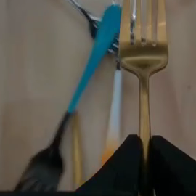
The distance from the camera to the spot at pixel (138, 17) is 12.6cm.
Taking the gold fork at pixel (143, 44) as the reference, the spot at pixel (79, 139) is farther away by 6.0cm.
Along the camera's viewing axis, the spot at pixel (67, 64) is 20.3cm out.
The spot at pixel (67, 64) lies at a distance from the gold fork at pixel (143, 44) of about 9.6cm.
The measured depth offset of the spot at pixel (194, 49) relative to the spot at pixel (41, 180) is 4.9cm.
